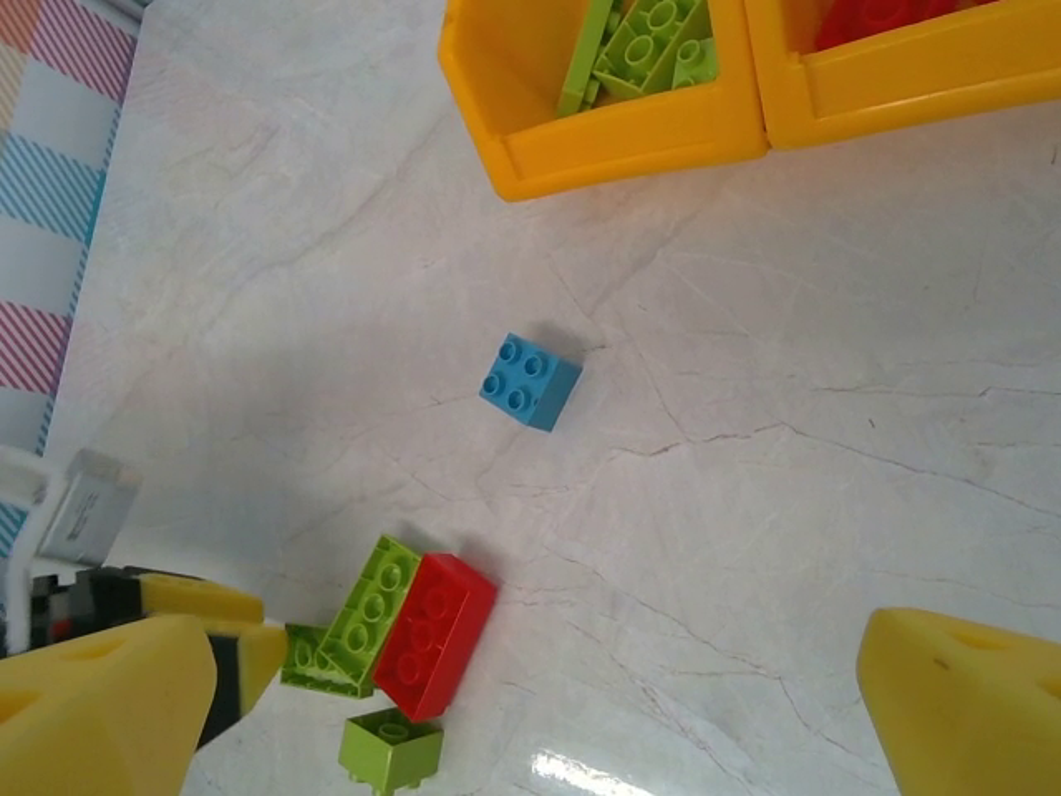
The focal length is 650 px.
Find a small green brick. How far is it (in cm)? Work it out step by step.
Pixel: (388, 753)
Edge pixels: (341, 742), (439, 762)
Size in pixels = sqrt((439 - 341)^2 + (762 - 742)^2) = 100 px
Actual size: about 4.4 cm
Distance from the camera = focal length * actual size / size in pixels = 650 * 4.4 / 100 = 28.6 cm
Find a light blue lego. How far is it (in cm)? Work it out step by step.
Pixel: (528, 385)
Edge pixels: (493, 365), (566, 401)
Size in pixels = sqrt((566 - 493)^2 + (401 - 365)^2) = 81 px
Actual size: about 3.6 cm
Distance from the camera = focal length * actual size / size in pixels = 650 * 3.6 / 81 = 28.9 cm
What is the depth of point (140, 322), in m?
0.565
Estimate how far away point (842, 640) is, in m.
0.208
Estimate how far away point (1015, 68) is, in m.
0.178
